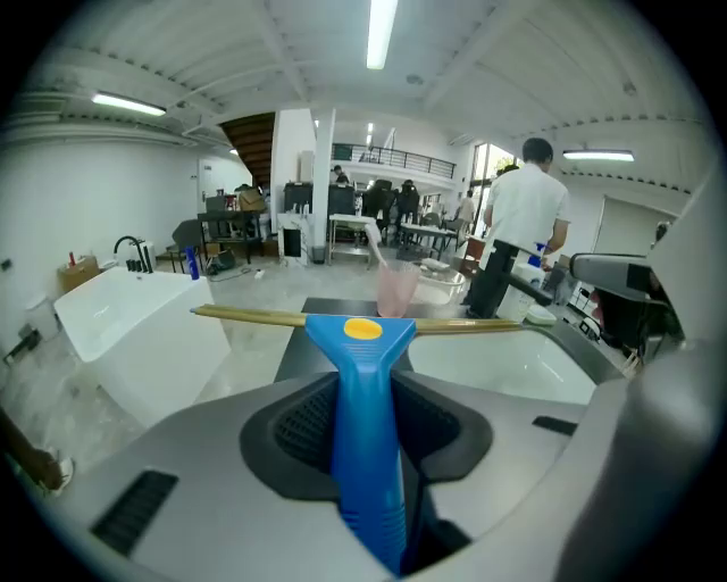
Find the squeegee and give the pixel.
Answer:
(364, 381)

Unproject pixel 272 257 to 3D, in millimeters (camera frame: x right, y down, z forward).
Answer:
(-1845, -622, 3284)

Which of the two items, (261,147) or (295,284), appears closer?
(295,284)

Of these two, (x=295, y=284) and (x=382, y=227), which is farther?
(x=382, y=227)

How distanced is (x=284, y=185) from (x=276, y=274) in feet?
7.126

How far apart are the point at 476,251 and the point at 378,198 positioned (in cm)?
226.5

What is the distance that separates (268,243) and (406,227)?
2741 millimetres

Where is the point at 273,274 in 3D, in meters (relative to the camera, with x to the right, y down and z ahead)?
(-1.427, -0.213, 2.594)

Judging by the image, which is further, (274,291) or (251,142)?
(251,142)

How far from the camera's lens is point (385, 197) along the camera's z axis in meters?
3.094

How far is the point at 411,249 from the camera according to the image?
137.49 inches

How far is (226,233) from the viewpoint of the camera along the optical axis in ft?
10.079

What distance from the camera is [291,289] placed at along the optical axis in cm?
223.7

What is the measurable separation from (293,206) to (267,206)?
1.236 meters

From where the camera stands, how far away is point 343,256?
3745 millimetres

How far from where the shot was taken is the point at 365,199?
315.4cm

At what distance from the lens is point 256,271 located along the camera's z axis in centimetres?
263.0

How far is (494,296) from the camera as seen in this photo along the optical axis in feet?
1.145
